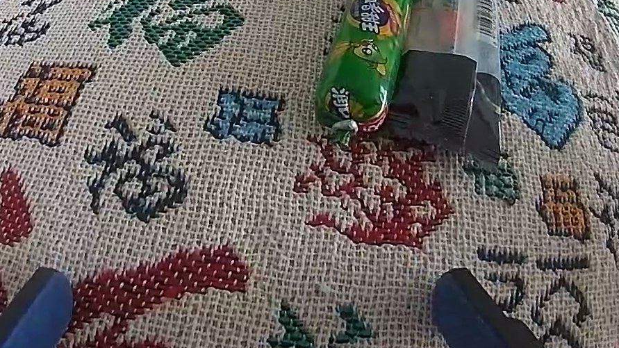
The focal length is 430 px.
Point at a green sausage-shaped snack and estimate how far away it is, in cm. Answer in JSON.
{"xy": [361, 64], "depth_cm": 12.0}
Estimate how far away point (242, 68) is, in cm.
14.6
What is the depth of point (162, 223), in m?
0.119
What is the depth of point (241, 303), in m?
0.108
